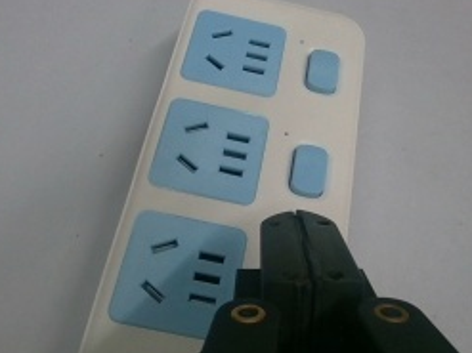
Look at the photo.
Is the blue switch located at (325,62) less or more of a hazard to an arm working on the left side of the view than to one on the right?
[A] more [B] less
B
If this photo were rotated 90 degrees clockwise, would the blue switch be above or below the power strip?
[A] below [B] above
A
